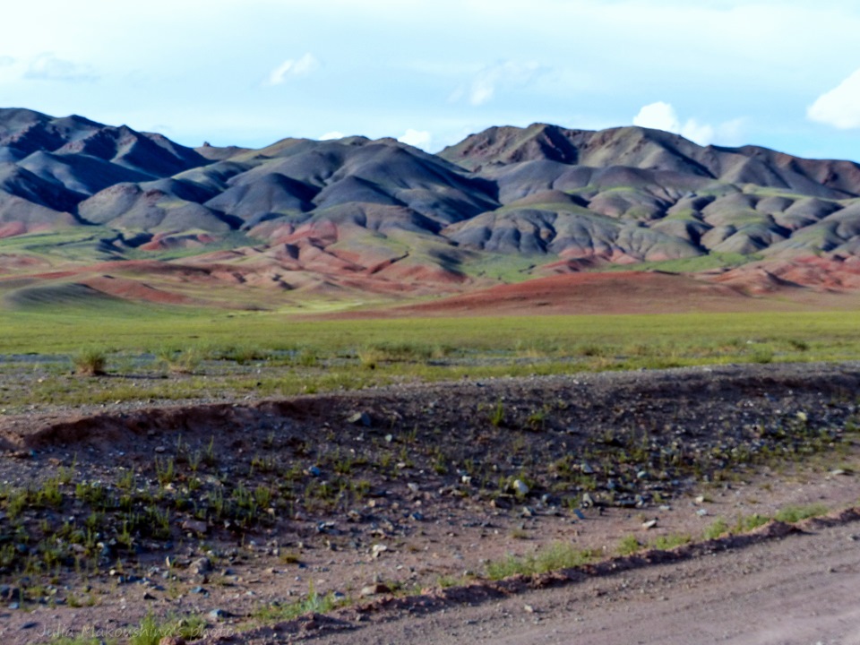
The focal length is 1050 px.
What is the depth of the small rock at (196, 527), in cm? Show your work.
Opposite edges: (182, 523), (208, 529)
Physical size ≈ 31.3 cm
Size in pixels = sqrt((208 - 182)^2 + (529 - 523)^2) = 27 px
Distance from the camera = focal length * physical size / size in pixels = 1050 * 31.3 / 27 = 1217.2 cm
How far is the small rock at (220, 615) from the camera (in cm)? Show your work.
Opposite edges: (208, 617), (231, 613)
Physical size ≈ 22.1 cm
Size in pixels = sqrt((231 - 208)^2 + (617 - 613)^2) = 23 px
Distance from the camera = focal length * physical size / size in pixels = 1050 * 22.1 / 23 = 1008.9 cm
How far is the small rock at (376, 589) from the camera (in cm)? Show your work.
Opposite edges: (360, 592), (391, 588)
Physical size ≈ 31.0 cm
Size in pixels = sqrt((391 - 360)^2 + (592 - 588)^2) = 31 px
Distance from the camera = focal length * physical size / size in pixels = 1050 * 31.0 / 31 = 1050.0 cm
